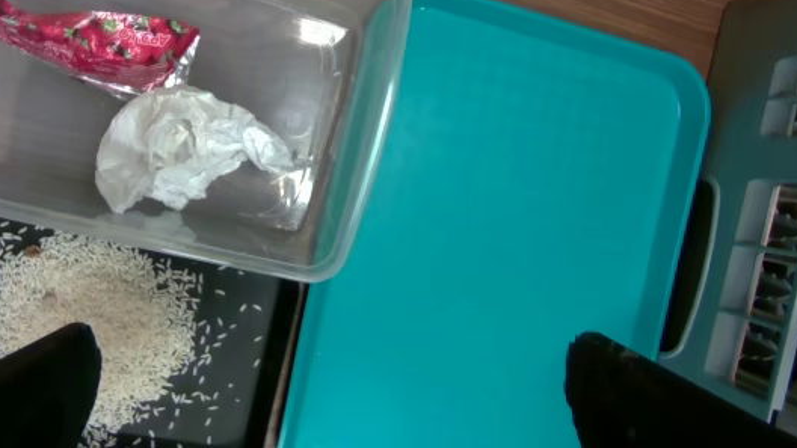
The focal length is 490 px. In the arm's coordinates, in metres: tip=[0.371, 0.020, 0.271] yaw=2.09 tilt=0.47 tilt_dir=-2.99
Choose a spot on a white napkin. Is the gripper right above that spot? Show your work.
White napkin: at (180, 139)
Where the gripper would land: (267, 216)
Offset right in the picture ≈ -0.059 m
Offset up in the picture ≈ 0.054 m
Picture right, in the arm's axes = (cos(yaw), sin(yaw)) = (cos(2.09), sin(2.09)) = (-0.496, 0.868)
Picture up, in the arm's axes = (-sin(yaw), cos(yaw)) = (-0.868, -0.496)
Move = offset right · picture right + offset up · picture up = -0.059 · (-0.496, 0.868) + 0.054 · (-0.868, -0.496) = (-0.018, -0.078) m
New position = tip + move = (0.371, 0.020) + (-0.018, -0.078) = (0.353, -0.058) m
Length of the move = √((-0.018)² + (-0.078)²) = 0.080 m
Lined up (within 0.02 m)? 0.080 ≥ 0.02, so no
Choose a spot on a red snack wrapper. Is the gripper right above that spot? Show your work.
Red snack wrapper: at (127, 53)
Where the gripper would land: (267, 216)
Offset right in the picture ≈ -0.094 m
Offset up in the picture ≈ 0.111 m
Picture right, in the arm's axes = (cos(yaw), sin(yaw)) = (cos(2.09), sin(2.09)) = (-0.496, 0.868)
Picture up, in the arm's axes = (-sin(yaw), cos(yaw)) = (-0.868, -0.496)
Move = offset right · picture right + offset up · picture up = -0.094 · (-0.496, 0.868) + 0.111 · (-0.868, -0.496) = (-0.050, -0.137) m
New position = tip + move = (0.371, 0.020) + (-0.050, -0.137) = (0.321, -0.117) m
Length of the move = √((-0.050)² + (-0.137)²) = 0.146 m
Lined up (within 0.02 m)? 0.146 ≥ 0.02, so no
